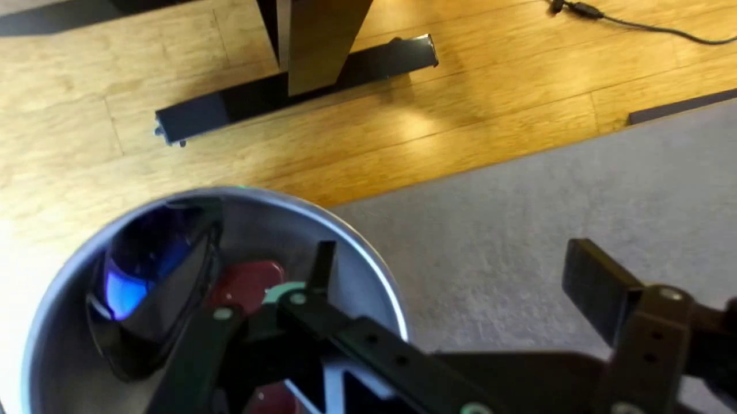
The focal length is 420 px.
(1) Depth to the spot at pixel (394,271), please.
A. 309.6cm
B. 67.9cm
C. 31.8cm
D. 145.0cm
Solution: C
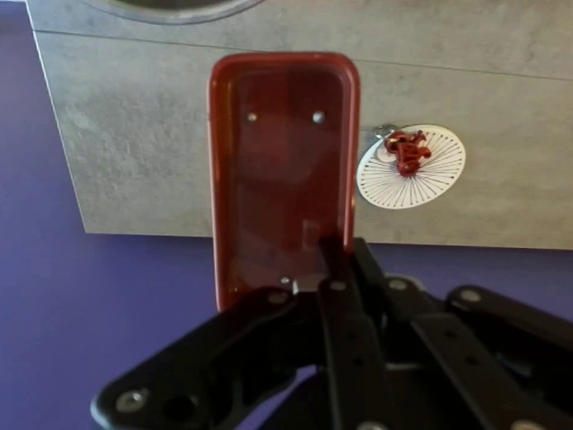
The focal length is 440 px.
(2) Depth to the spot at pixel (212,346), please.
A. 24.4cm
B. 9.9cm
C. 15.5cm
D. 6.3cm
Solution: B
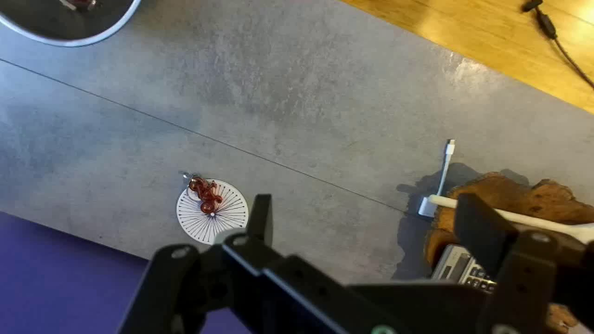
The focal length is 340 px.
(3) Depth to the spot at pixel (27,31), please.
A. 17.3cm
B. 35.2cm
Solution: B
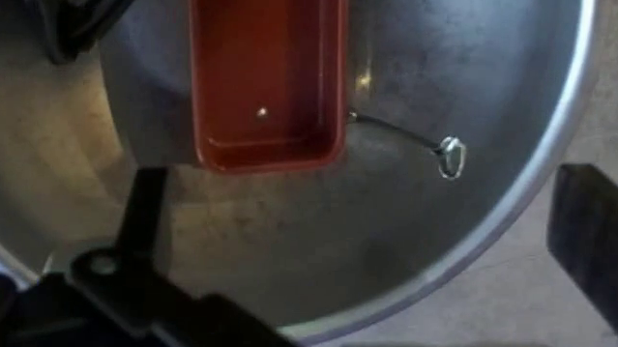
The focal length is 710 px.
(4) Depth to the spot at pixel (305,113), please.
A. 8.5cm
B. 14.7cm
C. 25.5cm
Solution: C
